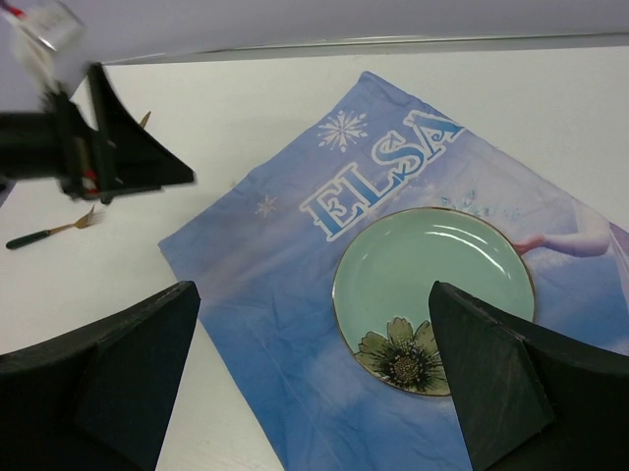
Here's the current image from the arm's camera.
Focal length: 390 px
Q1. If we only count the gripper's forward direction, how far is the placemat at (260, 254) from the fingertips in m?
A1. 0.22

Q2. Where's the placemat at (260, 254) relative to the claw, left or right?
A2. left

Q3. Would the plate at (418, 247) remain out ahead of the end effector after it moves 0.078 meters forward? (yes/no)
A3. Yes

